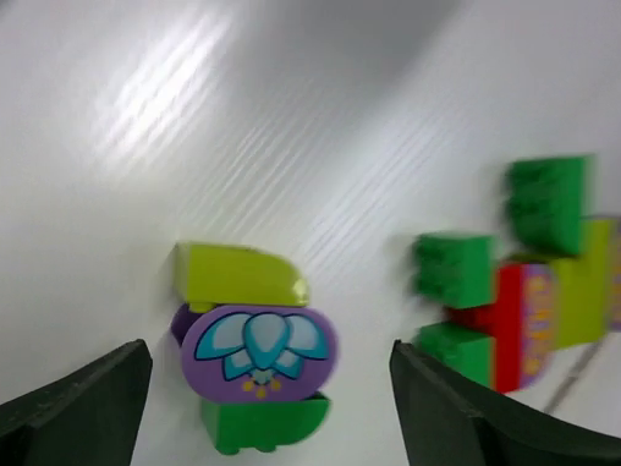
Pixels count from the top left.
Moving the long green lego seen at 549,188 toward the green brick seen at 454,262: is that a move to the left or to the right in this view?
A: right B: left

B

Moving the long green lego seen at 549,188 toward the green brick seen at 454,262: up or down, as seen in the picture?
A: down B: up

A

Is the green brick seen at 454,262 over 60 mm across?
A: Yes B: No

B

